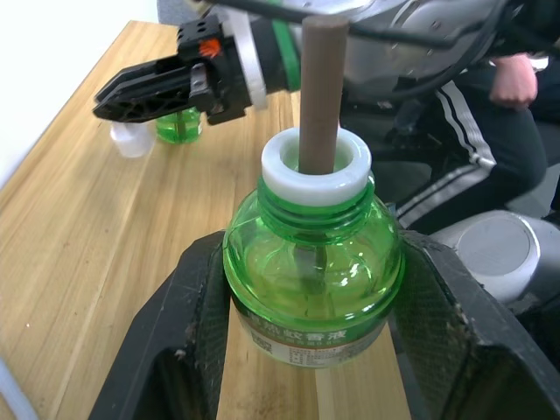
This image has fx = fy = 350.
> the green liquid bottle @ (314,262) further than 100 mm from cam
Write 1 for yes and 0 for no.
0
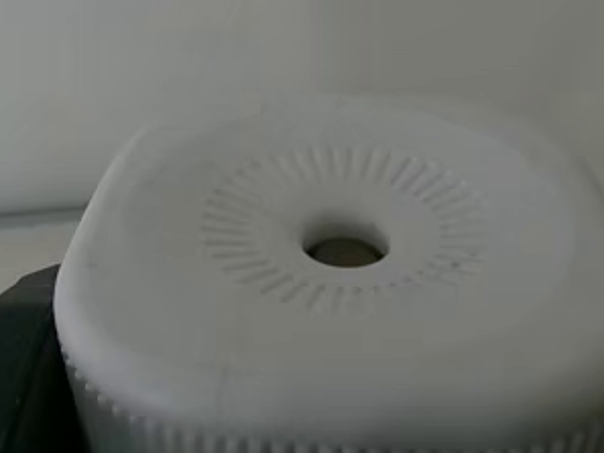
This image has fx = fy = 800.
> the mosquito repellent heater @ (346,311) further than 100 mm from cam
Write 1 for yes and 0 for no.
0
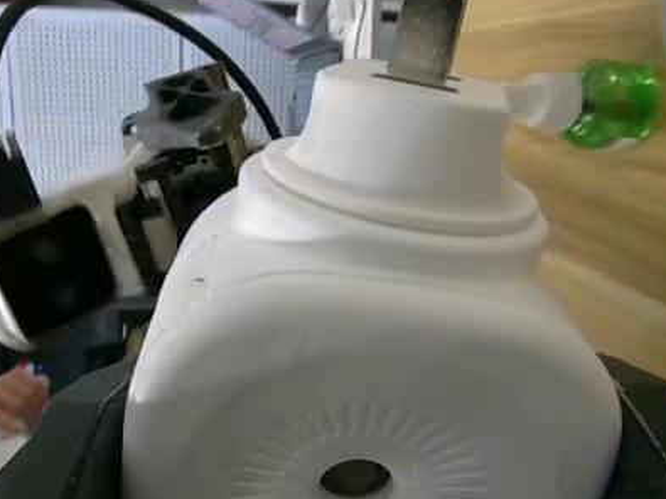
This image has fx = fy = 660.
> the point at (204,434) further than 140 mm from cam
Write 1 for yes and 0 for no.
0
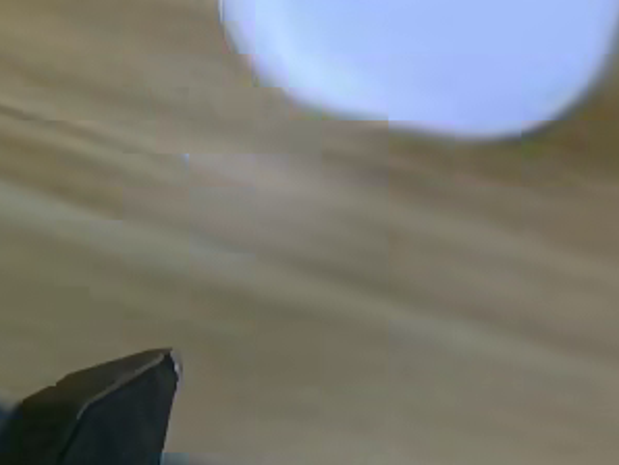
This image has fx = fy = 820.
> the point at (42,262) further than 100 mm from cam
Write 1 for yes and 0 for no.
1
